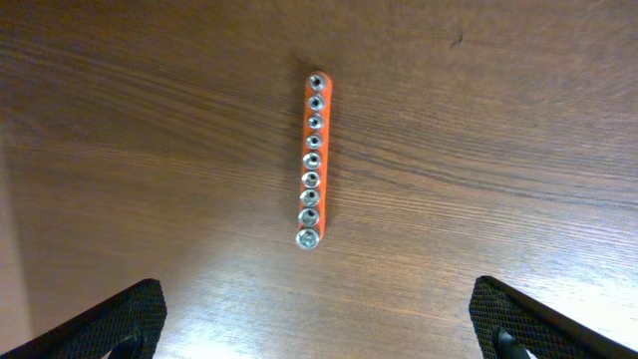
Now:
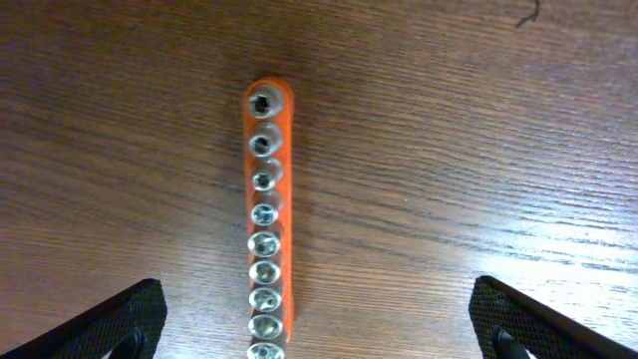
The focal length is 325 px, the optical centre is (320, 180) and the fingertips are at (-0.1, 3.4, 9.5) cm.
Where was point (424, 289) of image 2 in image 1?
[408, 208]
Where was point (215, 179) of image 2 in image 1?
[283, 129]
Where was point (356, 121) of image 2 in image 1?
[366, 96]
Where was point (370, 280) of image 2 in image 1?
[374, 200]
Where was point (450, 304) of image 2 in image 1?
[426, 220]
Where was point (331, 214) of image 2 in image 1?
[351, 154]
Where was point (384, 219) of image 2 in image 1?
[383, 158]
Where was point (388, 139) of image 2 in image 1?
[384, 107]
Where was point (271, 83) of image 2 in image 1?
[322, 73]
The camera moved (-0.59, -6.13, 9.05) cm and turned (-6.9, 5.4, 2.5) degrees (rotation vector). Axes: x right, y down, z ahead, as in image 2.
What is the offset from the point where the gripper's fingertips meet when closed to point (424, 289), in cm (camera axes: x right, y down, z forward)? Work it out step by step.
Same point in image 1: (408, 208)
Lens distortion: small
Corrected for the turn = (408, 208) rotated by (6.9, -5.4, -2.5) degrees = (376, 165)
Parallax in y = 165 - 289 = -124 px
Pixels from centre = 165 - 180 = -15 px
Depth = (focal length · move down - pixels from centre · move ahead) / parallax = (325 · (-6.13) - (-15) · 9.05) / (-124) = (-1992.25 - (-135.75)) / (-124) = -1856.5 / (-124) = 15.0 cm
Right of the camera = (x - centre x) · depth / focal length = (424 - 320) · 15.0 / 325 = 4.8 cm
Down from the camera = (y - centre y) · depth / focal length = (289 - 180) · 15.0 / 325 = 5.0 cm
Offset = (right, down, depth) - fingertips = (4.8, 5.0, 15.0) - (-0.1, 3.4, 9.5) = (4.9, 1.6, 5.5) cm
Would closing now pinch that exact spot? no
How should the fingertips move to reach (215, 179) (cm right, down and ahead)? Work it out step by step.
Same point in image 1: (283, 129)
Lens distortion: small
Corrected for the turn = (283, 129) rotated by (6.9, -5.4, -2.5) degrees = (247, 89)
Parallax in y = 89 - 179 = -90 px
Pixels from centre = 89 - 180 = -91 px
Depth = (focal length · move down - pixels from centre · move ahead) / parallax = (325 · (-6.13) - (-91) · 9.05) / (-90) = (-1992.25 - (-823.55)) / (-90) = -1168.7 / (-90) = 13.0 cm
Right of the camera = (x - centre x) · depth / focal length = (215 - 320) · 13.0 / 325 = -4.2 cm
Down from the camera = (y - centre y) · depth / focal length = (179 - 180) · 13.0 / 325 = 0.0 cm
Offset = (right, down, depth) - fingertips = (-4.2, 0.0, 13.0) - (-0.1, 3.4, 9.5) = (-4.1, -3.4, 3.5) cm
Would closing now pinch that exact spot? no
